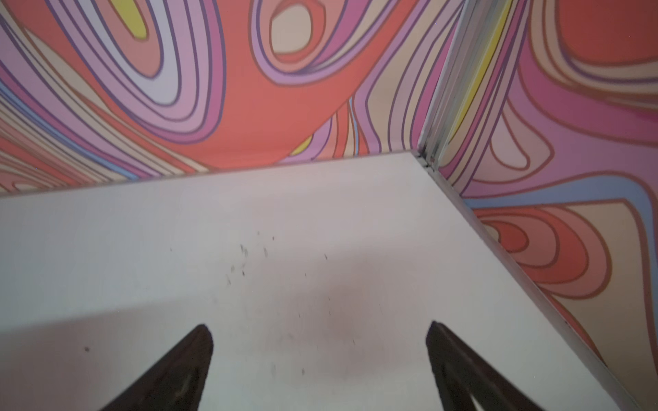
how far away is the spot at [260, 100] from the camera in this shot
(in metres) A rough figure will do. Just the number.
0.37
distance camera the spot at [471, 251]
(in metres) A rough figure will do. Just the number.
0.29
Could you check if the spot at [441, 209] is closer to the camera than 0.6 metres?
yes
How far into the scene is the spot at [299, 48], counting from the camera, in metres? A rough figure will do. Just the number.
0.33
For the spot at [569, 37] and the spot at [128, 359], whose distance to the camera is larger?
spot at [569, 37]
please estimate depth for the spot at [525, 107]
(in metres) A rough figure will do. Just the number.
0.29
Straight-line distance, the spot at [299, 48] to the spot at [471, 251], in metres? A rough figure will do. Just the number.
0.35
